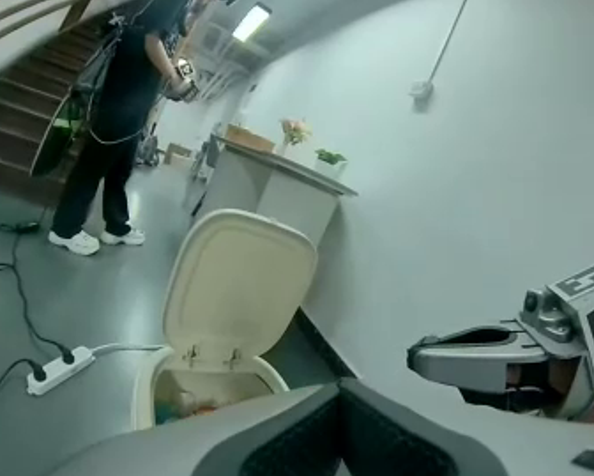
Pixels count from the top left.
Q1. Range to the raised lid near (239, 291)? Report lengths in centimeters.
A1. 38.3 cm.

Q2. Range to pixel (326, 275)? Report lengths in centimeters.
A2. 140.9 cm.

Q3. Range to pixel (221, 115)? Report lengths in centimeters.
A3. 545.8 cm.

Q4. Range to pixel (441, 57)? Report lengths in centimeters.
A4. 113.0 cm.

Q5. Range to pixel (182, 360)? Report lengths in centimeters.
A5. 37.0 cm.

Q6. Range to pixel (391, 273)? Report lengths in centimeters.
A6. 107.2 cm.

